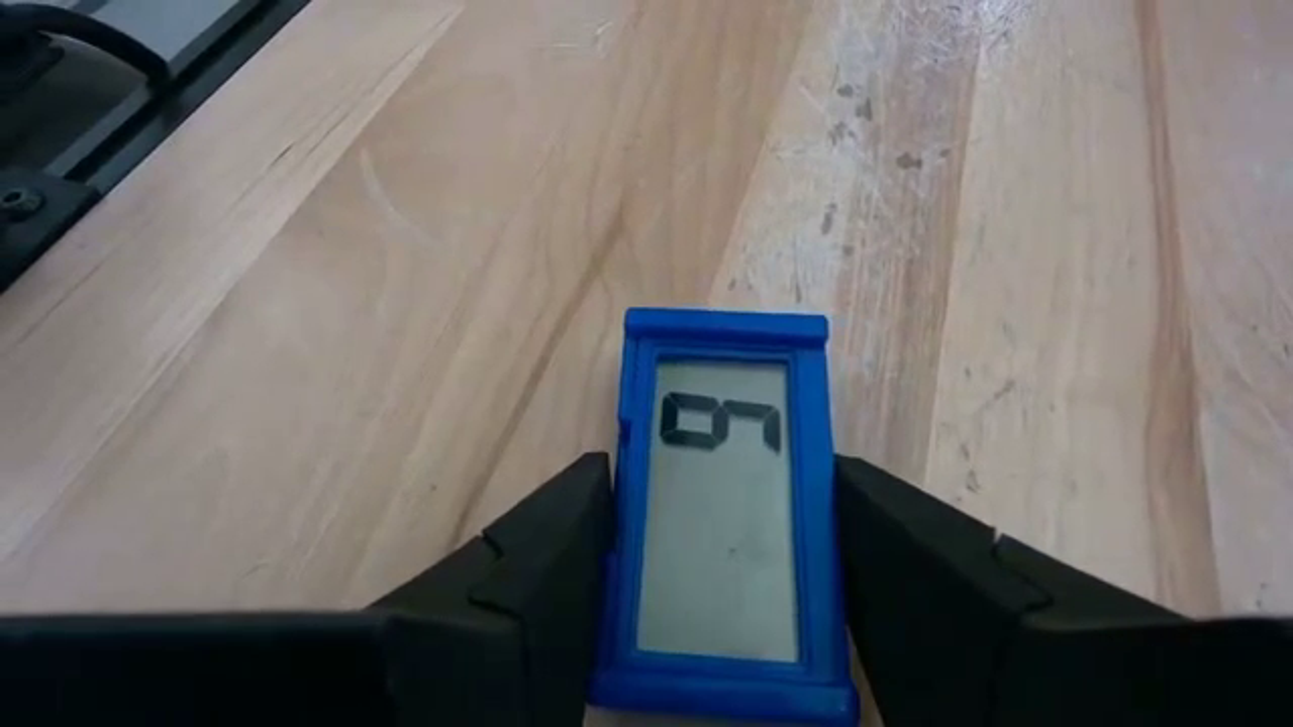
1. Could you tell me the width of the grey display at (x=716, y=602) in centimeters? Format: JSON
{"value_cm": 2.1}
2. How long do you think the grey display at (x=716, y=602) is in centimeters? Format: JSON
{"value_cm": 4.4}
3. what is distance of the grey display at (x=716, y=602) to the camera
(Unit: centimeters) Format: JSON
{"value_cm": 9.0}
